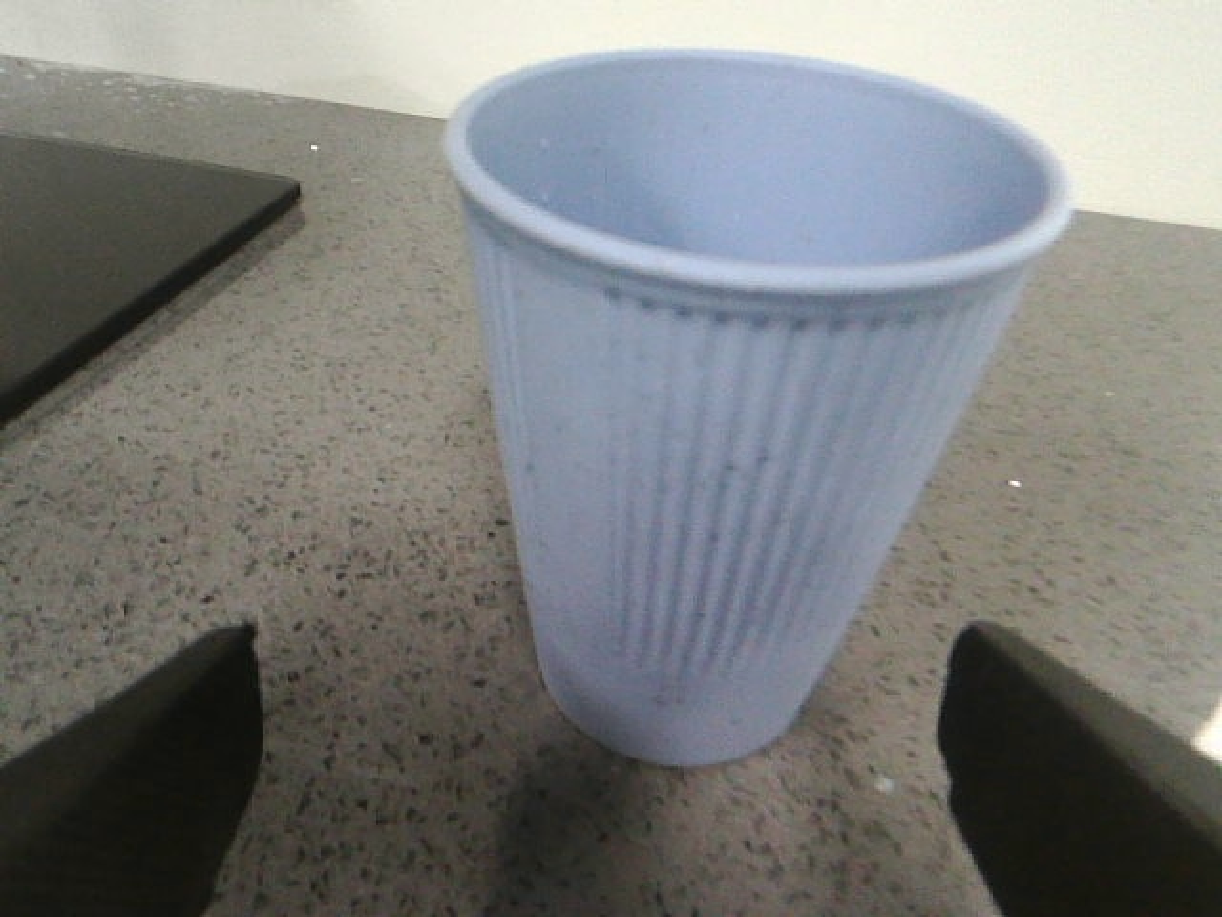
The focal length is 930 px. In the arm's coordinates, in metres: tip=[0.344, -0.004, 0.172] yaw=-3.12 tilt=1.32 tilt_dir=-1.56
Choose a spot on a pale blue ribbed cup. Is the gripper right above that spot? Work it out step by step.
Pale blue ribbed cup: pixel (732, 239)
Spot straight below the gripper: (613, 915)
Gap right in the image ≈ 0.017 m
Gap up in the image ≈ 0.065 m
Image right, in the arm's axes = (cos(yaw), sin(yaw)) = (cos(-3.12), sin(-3.12)) = (-1.000, -0.022)
Image up, in the arm's axes = (-sin(yaw), cos(yaw)) = (0.022, -1.000)
Move = gap right * image right + gap up * image up = 0.017 * (-1.000, -0.022) + 0.065 * (0.022, -1.000) = (-0.016, -0.065) m
Goal = tip + move = (0.344, -0.004) + (-0.016, -0.065) = (0.328, -0.069) m
Distance to move = sqrt((-0.016)^2 + (-0.065)^2) = 0.067 m
Lined up (within 0.02 m)? 0.067 >= 0.02, so no
